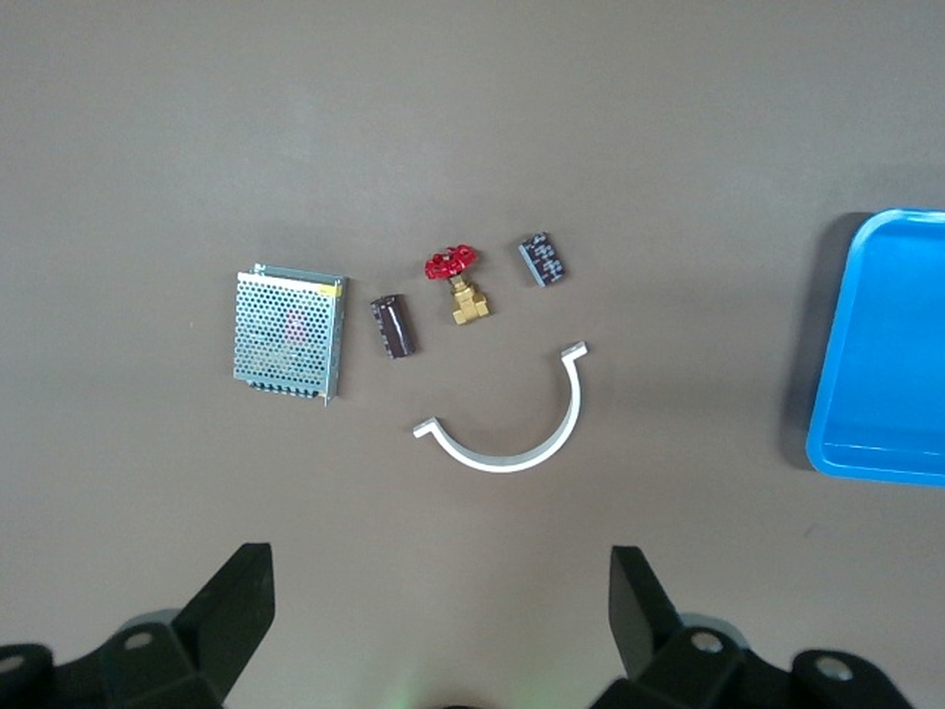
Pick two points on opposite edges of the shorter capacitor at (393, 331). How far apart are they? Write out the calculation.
Actual size ≈ 6.2 cm
Edge pixels: (385, 295), (400, 356)
Size in pixels = sqrt((400 - 385)^2 + (356 - 295)^2) = 63 px
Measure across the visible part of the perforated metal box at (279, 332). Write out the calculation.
Actual size ≈ 10.4 cm
Edge pixels: (236, 328), (340, 338)
Size in pixels = sqrt((340 - 236)^2 + (338 - 328)^2) = 104 px
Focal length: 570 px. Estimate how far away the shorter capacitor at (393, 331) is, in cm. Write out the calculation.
Distance from the camera = focal length * actual size / size in pixels = 570 * 6.2 / 63 = 56.1 cm
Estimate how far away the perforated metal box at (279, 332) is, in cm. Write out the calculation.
Distance from the camera = focal length * actual size / size in pixels = 570 * 10.4 / 104 = 57.0 cm
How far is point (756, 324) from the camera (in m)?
0.575
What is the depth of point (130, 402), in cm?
63.7
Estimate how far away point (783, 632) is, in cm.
65.1
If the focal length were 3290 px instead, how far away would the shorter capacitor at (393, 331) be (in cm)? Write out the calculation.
Distance from the camera = focal length * actual size / size in pixels = 3290 * 6.2 / 63 = 323.8 cm
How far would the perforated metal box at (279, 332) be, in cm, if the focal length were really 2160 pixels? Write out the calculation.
Distance from the camera = focal length * actual size / size in pixels = 2160 * 10.4 / 104 = 216.0 cm
